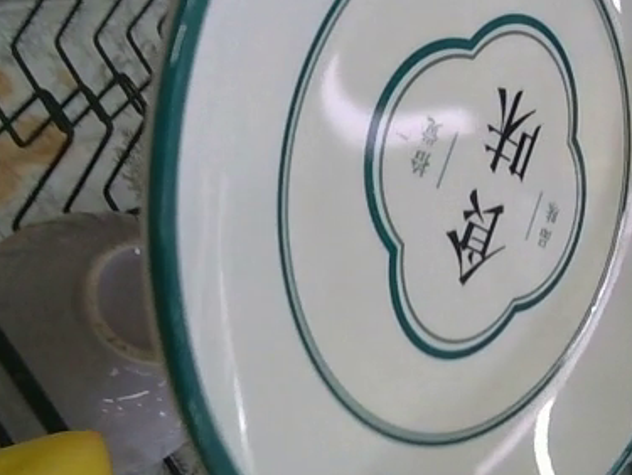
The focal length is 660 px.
[request] Need depth of the surface at <331, 411> from the camera.
Options: 11 inches | 5 inches
[reply] 5 inches
[request] What is the distance between the camera and the surface at <609, 295>?
Options: 4 inches | 2 inches | 1 inch | 8 inches
[reply] 8 inches
[request] What depth does the camera see the surface at <34, 307> at?
Options: 10 inches | 6 inches | 3 inches | 4 inches
[reply] 10 inches
